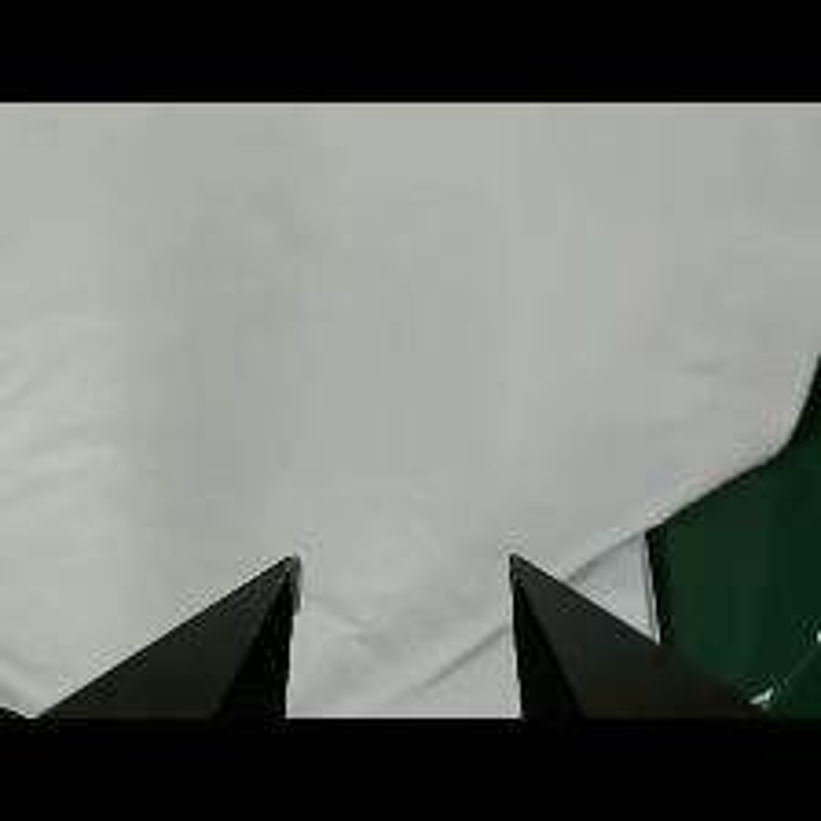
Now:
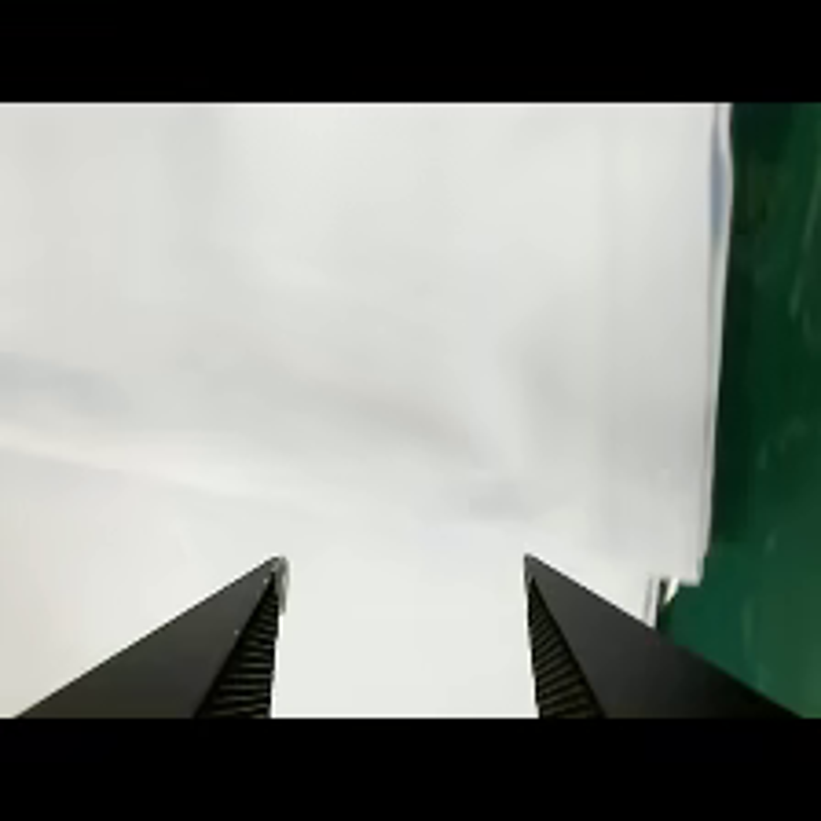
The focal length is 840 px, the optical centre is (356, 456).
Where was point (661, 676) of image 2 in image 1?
on the gripper
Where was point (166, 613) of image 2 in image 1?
[365, 377]
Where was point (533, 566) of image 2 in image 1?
on the gripper
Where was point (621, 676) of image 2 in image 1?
on the gripper
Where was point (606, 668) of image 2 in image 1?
on the gripper
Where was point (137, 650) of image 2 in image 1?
on the gripper
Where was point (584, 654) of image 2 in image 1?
on the gripper
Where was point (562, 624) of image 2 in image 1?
on the gripper
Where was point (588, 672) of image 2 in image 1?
on the gripper
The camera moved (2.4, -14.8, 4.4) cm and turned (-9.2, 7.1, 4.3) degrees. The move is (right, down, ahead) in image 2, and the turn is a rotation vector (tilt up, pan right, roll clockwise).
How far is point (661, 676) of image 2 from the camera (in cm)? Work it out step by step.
Same point in image 1: it moves with the camera, so can't triangulate
Estimated depth ≈ 11.2 cm
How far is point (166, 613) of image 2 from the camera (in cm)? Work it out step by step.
Same point in image 1: (365, 377)
Lens distortion: small
Without the rotation = (365, 377) rotated by (9.2, -7.1, -4.3) degrees = (248, 240)
Disparity in y = 240 - 613 = -373 px
Pixels from centre = 240 - 456 = -216 px
Depth = (focal length · move down - pixels from centre · move ahead) / disparity = (840 · (-14.8) - (-216) · 4.4) / (-373) = (-12432 - (-950.4)) / (-373) = -11481.6 / (-373) = 30.8 cm
